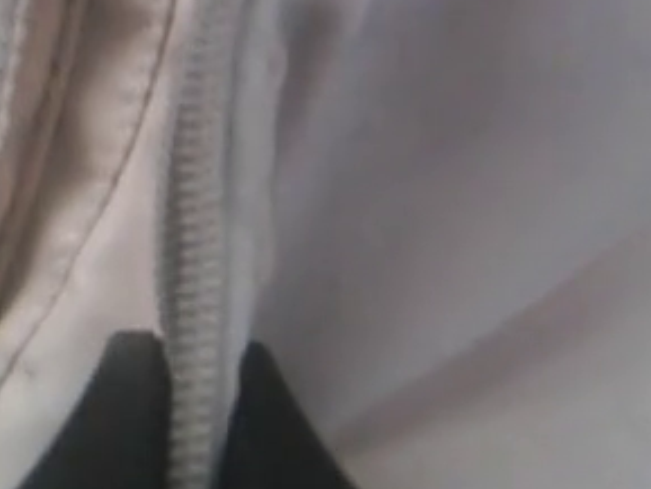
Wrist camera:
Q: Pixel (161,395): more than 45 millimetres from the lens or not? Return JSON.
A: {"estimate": true}
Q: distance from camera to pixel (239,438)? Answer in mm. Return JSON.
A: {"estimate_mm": 97}
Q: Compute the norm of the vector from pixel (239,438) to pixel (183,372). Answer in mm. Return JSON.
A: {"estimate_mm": 11}
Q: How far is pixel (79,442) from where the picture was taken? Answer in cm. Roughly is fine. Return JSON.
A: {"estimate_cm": 9}
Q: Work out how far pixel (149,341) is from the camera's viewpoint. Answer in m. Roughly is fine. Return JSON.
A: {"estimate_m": 0.12}
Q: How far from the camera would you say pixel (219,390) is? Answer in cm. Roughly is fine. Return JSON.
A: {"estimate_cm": 10}
